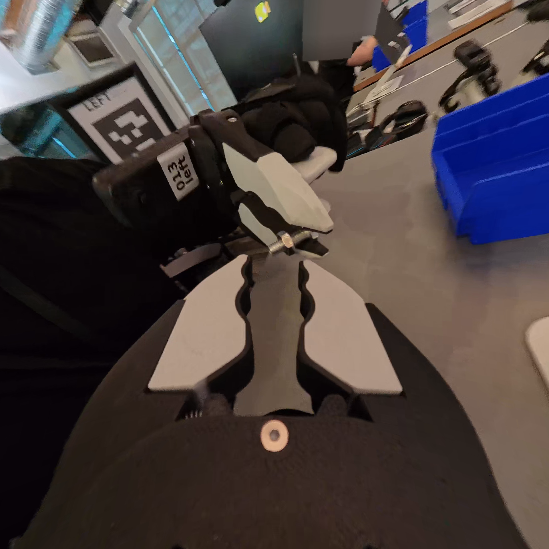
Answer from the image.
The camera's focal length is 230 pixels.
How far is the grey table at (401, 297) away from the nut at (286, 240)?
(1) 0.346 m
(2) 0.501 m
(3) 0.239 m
(3) 0.239 m
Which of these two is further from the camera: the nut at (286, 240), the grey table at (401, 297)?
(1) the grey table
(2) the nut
(1) the grey table
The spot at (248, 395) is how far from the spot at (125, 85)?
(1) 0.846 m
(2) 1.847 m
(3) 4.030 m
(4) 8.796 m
(1) 0.846 m
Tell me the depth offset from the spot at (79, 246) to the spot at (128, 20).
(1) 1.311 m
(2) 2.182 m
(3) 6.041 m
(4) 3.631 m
(4) 3.631 m
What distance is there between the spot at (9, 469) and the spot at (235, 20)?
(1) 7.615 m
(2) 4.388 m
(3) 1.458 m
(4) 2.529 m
(2) 4.388 m
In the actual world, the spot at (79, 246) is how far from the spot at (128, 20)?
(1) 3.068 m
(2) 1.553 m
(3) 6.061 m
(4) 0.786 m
(3) 6.061 m
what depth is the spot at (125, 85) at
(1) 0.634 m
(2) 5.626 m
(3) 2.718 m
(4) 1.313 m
(1) 0.634 m
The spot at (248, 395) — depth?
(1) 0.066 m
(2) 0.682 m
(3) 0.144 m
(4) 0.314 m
(4) 0.314 m
